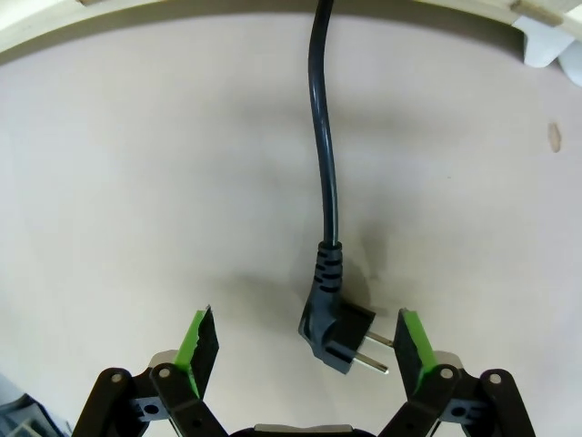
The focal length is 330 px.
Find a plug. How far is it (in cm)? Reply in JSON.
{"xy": [334, 325], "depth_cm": 15.4}
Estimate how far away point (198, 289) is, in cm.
19.5
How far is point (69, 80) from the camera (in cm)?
18.3
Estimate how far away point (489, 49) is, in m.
0.13
